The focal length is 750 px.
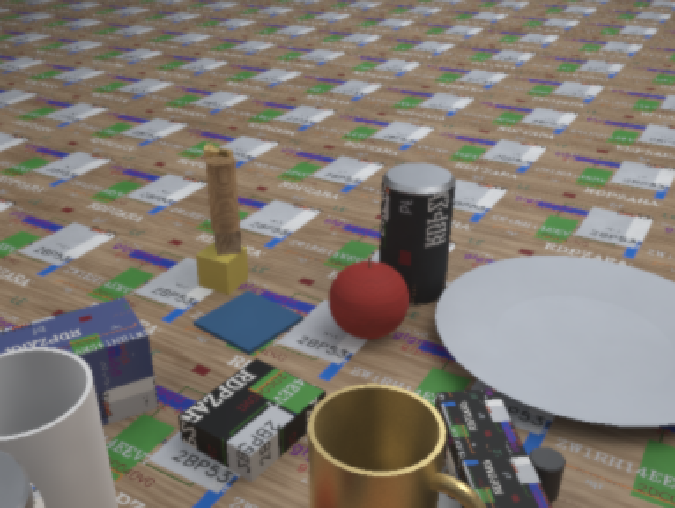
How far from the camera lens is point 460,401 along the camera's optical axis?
0.55m

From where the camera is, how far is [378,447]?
471 millimetres

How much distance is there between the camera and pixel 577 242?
842mm

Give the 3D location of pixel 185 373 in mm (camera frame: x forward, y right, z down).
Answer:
(627, -128, 101)

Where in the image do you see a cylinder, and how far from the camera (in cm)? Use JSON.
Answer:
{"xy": [222, 194], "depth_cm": 70.0}

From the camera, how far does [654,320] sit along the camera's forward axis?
0.70 m

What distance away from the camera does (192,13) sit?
1952 millimetres

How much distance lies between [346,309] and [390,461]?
19.0 centimetres

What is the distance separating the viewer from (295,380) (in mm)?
579

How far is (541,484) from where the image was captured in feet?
1.64

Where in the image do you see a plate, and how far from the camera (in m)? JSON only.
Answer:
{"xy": [594, 341], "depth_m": 0.669}

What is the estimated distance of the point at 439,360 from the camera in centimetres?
64.7

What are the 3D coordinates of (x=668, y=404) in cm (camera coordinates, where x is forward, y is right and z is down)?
(58.1, 25.0, 11.5)
